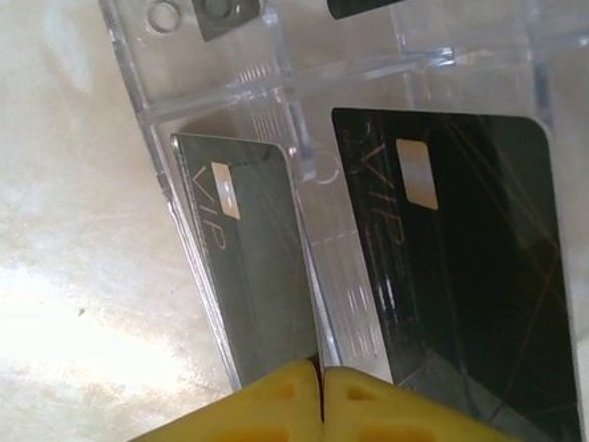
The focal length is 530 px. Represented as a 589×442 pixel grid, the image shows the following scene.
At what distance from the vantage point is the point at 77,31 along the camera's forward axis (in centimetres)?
11.5

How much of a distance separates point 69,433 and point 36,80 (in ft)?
0.302

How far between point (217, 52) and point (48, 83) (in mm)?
38

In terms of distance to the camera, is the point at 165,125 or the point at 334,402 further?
the point at 165,125

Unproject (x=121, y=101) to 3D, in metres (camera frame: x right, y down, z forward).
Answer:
(-0.040, -0.027, 0.121)

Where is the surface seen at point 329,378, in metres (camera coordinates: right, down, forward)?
(0.006, 0.025, 0.085)

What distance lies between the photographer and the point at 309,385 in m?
0.083

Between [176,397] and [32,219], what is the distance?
6.0 cm

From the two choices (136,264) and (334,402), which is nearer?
(334,402)

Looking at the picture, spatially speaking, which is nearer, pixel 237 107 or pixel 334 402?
pixel 334 402

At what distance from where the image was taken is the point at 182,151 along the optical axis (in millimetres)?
123

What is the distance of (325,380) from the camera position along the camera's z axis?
0.085 metres

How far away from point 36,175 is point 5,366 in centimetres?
5.1

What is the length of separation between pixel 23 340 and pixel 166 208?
50 millimetres

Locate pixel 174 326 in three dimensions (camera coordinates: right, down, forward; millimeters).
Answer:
(-31, 27, 139)

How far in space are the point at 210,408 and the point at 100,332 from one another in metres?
0.070

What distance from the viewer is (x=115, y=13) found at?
0.115m

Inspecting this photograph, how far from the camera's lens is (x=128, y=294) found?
0.444 ft

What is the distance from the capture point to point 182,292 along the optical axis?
0.137 m

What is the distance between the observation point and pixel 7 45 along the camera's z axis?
0.376 ft

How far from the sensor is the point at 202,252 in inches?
5.21
